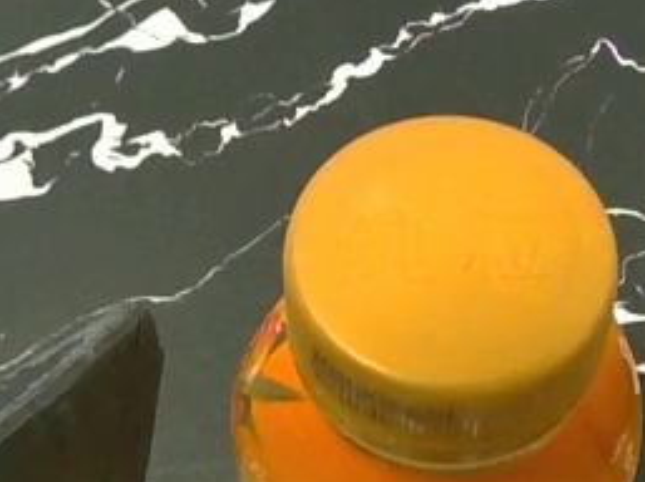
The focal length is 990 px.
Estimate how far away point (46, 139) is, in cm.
27.0
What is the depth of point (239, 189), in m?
0.260
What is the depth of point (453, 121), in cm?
12.3
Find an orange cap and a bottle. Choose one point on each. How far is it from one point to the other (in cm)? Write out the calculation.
Orange cap: at (450, 244), depth ~ 11.2 cm
Bottle: at (437, 407), depth ~ 10.6 cm
Offset across the image ~ 1.7 cm
Depth offset = 11.2 - 10.6 = 0.6 cm
Straight-line distance = sqrt(offset across the image**2 + depth offset**2) = sqrt(1.7**2 + 0.6**2) = 1.8 cm
